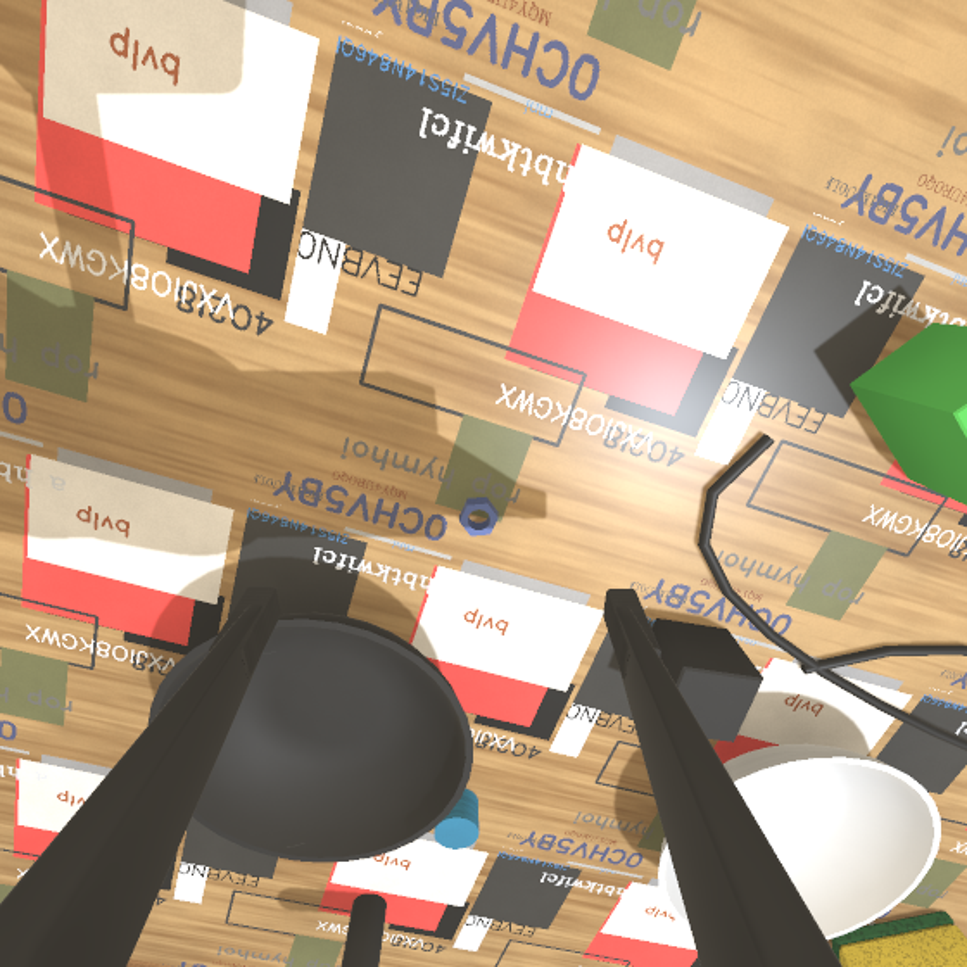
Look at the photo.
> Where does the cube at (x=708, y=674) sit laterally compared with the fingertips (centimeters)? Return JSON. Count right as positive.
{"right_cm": 9.6}
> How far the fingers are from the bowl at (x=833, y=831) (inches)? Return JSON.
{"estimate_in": 10.0}
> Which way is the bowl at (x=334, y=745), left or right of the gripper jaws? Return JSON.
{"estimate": "left"}
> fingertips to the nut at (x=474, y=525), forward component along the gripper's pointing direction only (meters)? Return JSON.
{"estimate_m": 0.046}
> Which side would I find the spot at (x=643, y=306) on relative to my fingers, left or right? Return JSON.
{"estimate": "right"}
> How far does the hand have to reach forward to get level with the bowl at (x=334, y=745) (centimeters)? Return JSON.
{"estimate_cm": 3.4}
